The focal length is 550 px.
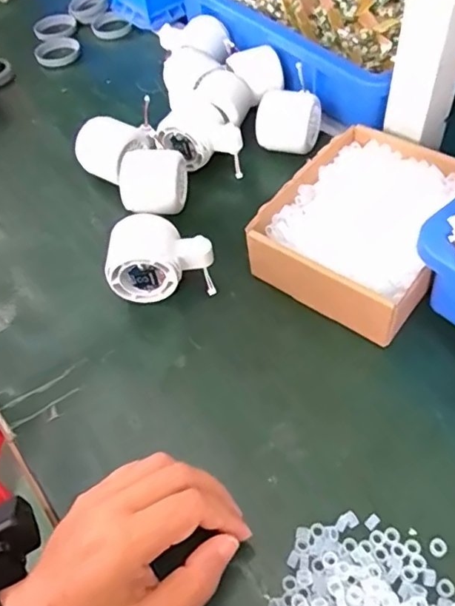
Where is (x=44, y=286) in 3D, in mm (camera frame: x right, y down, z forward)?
(-160, -15, 481)

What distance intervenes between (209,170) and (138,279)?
0.566ft

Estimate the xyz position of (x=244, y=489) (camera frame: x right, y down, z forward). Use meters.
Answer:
(0.011, 0.120, 0.363)

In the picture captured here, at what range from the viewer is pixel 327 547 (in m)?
0.336

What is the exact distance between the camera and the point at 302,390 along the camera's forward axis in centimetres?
40.8

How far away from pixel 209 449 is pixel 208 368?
0.066m

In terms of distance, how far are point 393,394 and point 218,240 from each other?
0.865 ft

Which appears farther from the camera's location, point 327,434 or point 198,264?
point 198,264

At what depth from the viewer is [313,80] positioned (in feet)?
1.830

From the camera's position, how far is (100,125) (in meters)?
0.532

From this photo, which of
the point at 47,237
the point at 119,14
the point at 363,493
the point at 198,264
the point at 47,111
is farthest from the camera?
the point at 119,14

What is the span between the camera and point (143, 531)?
28.9cm

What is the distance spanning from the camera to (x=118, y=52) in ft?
2.384

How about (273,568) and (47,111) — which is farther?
(47,111)

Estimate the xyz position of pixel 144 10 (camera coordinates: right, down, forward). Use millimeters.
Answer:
(-112, -398, 734)

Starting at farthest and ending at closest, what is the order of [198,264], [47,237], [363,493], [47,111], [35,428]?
[47,111] > [47,237] > [198,264] > [35,428] > [363,493]

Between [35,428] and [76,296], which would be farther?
[76,296]

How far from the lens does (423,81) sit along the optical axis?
1.449ft

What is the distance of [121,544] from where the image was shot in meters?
0.284

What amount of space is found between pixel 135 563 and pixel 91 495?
0.056 metres

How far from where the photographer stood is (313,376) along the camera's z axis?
413 millimetres

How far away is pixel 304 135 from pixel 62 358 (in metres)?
0.310

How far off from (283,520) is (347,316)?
159 millimetres
